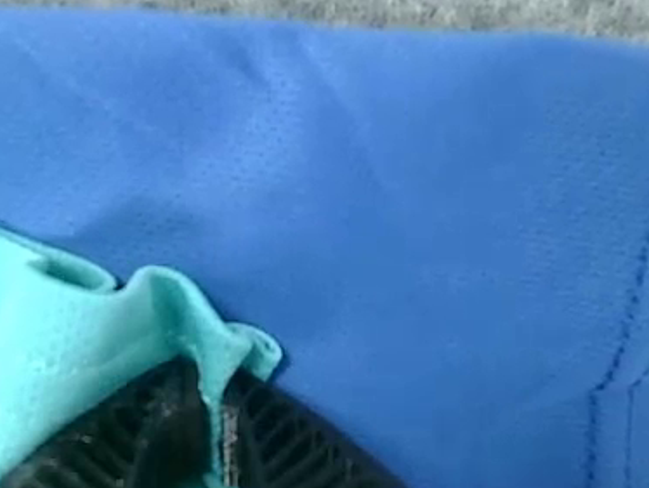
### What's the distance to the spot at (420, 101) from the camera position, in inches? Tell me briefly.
The spot at (420, 101) lies at roughly 4.5 inches from the camera.

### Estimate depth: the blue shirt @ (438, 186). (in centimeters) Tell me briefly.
The range from the camera to the blue shirt @ (438, 186) is 11.7 centimeters.

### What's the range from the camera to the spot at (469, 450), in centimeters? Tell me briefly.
The distance between the lens and the spot at (469, 450) is 13.1 centimeters.

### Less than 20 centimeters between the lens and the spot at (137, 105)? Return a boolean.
true

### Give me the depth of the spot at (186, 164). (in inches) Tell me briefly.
Relative to the camera, the spot at (186, 164) sits at a depth of 4.4 inches.

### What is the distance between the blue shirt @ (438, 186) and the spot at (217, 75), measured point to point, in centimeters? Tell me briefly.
The straight-line distance between the blue shirt @ (438, 186) and the spot at (217, 75) is 3.6 centimeters.

